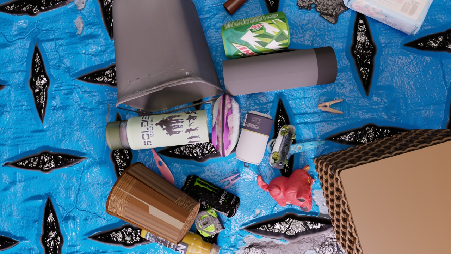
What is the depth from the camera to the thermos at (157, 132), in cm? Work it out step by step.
Edge pixels: (105, 136), (207, 126)
Actual size across the line of sight: about 23.8 cm
Apparent size = sqrt((207 - 105)^2 + (136 - 126)^2) = 102 px
Focal length: about 320 px
Distance from the camera = focal length * actual size / apparent size = 320 * 23.8 / 102 = 74.7 cm
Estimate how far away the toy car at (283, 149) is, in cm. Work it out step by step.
Edge pixels: (290, 124), (275, 168)
Actual size across the line of sight: about 10.6 cm
Apparent size = sqrt((290 - 275)^2 + (168 - 124)^2) = 46 px
Distance from the camera = focal length * actual size / apparent size = 320 * 10.6 / 46 = 73.7 cm
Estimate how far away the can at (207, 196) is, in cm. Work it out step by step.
Edge pixels: (184, 182), (237, 209)
Actual size across the line of sight: about 13.9 cm
Apparent size = sqrt((237 - 184)^2 + (209 - 182)^2) = 59 px
Distance from the camera = focal length * actual size / apparent size = 320 * 13.9 / 59 = 75.4 cm
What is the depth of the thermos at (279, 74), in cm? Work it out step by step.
Edge pixels: (223, 78), (337, 63)
Actual size across the line of sight: about 25.7 cm
Apparent size = sqrt((337 - 223)^2 + (78 - 63)^2) = 115 px
Distance from the camera = focal length * actual size / apparent size = 320 * 25.7 / 115 = 71.5 cm
